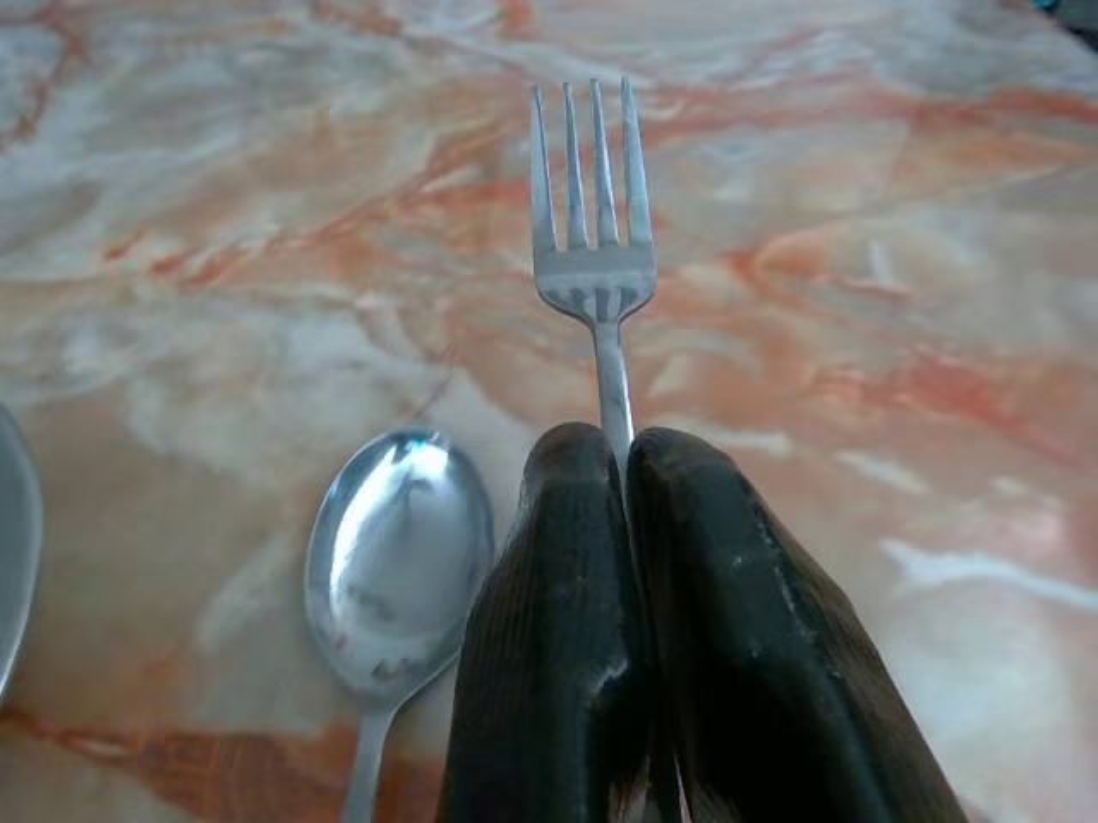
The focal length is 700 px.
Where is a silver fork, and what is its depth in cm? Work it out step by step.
Location: (601, 283)
Endpoints: (538, 288), (655, 273)
Size in the image = √((655 − 538)² + (288 − 273)²) = 118 px
Real size ≈ 2.3 cm
Distance from the camera = focal length × real size / size in the image = 700 × 2.3 / 118 = 13.6 cm
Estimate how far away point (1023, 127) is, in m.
0.349
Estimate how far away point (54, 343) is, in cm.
22.0
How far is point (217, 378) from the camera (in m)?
0.209
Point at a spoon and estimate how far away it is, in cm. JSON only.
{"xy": [402, 549], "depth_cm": 15.7}
